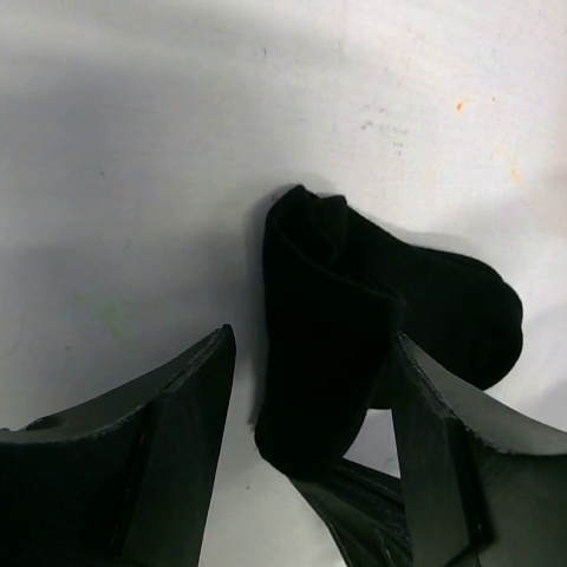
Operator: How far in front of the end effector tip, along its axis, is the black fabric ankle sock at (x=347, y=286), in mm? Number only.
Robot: 13
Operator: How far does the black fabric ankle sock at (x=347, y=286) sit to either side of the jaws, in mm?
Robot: 12 right
